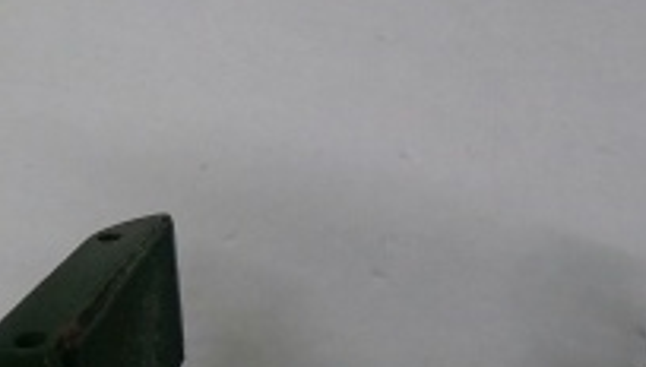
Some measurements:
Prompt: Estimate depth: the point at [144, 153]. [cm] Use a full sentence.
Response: The range from the camera to the point at [144, 153] is 13.8 cm.

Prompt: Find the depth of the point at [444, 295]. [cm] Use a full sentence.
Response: From the look of it, the point at [444, 295] is 11.9 cm from the camera.

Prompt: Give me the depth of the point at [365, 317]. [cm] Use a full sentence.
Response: From where the picture was taken, the point at [365, 317] is about 11.7 cm away.

